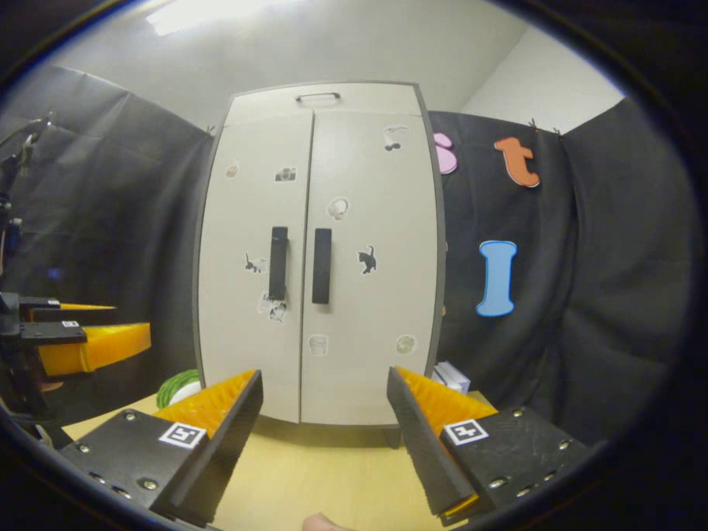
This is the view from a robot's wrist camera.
1. What distance separates point (521, 315) from the pale shoe cabinet at (322, 248), in m? Round it.
0.83
2. In this image, which is closer: the pale shoe cabinet at (322, 248) or point (521, 315)?
pale shoe cabinet at (322, 248)
3. which is nearer, point (303, 350) or point (447, 359)
point (303, 350)
4. Between point (236, 144) and point (124, 186), what's closest to the camera?
point (236, 144)
5. Point (262, 321) — depth, in m? Round it.
0.45
6. Find the distance between point (349, 410) and the camera. Report lengths in m. Round it.
0.44
7. Distance between point (447, 359) and point (124, 186) please
Report lengths in m. Round it.
1.61
8. How far do you reckon point (349, 410) is from point (303, 350), in m? Round it.
0.19
